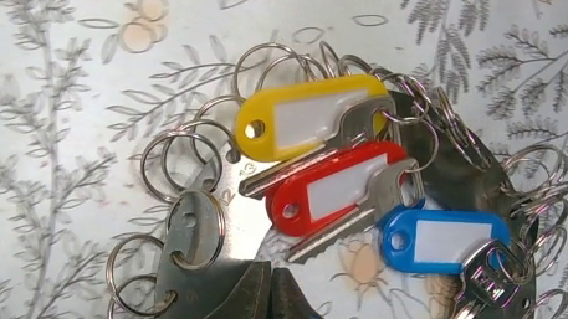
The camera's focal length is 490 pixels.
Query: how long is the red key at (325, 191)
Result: 4.7 cm.
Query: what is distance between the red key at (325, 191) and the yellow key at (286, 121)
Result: 2.5 cm.
